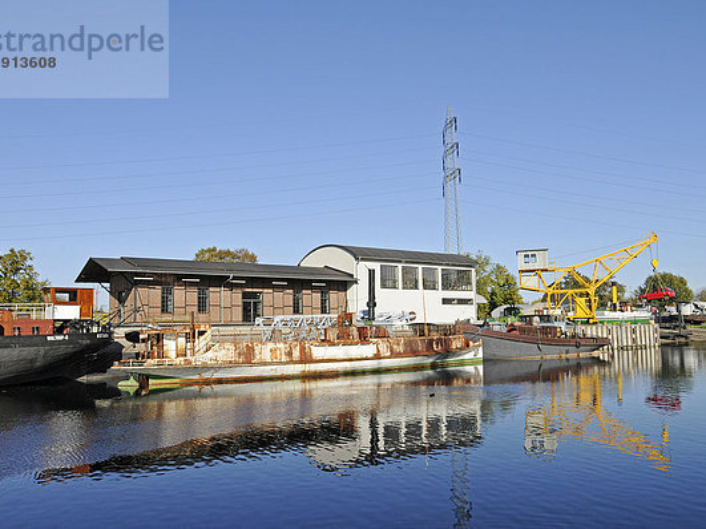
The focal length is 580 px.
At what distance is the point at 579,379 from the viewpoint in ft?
135

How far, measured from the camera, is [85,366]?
42068 mm

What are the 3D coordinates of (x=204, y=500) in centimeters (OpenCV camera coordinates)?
(-392, 623, 1542)

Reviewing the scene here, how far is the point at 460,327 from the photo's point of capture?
2113 inches

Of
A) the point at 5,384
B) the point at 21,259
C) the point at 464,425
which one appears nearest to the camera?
the point at 464,425

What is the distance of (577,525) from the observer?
13.1 meters

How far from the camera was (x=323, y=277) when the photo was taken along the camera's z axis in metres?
57.1

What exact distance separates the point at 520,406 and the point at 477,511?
15723 millimetres

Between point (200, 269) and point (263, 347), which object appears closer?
point (263, 347)

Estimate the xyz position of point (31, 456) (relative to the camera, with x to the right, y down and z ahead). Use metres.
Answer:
(-10.90, 6.52, 19.96)

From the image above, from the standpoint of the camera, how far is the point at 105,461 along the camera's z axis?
1911cm

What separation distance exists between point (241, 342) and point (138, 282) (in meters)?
11.2

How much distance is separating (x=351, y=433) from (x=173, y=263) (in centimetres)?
3339

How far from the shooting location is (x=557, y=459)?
1867 centimetres

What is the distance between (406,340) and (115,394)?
73.3ft

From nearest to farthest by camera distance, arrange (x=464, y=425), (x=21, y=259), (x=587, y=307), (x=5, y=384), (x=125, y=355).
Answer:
(x=464, y=425) → (x=5, y=384) → (x=125, y=355) → (x=21, y=259) → (x=587, y=307)

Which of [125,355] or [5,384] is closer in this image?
[5,384]

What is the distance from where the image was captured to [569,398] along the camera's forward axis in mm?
31595

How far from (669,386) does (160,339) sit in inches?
1355

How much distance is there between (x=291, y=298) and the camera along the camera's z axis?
2217 inches

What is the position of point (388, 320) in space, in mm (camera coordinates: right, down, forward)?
(3160, 4968, 50906)

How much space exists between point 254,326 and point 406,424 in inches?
1049

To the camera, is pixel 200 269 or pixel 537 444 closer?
pixel 537 444
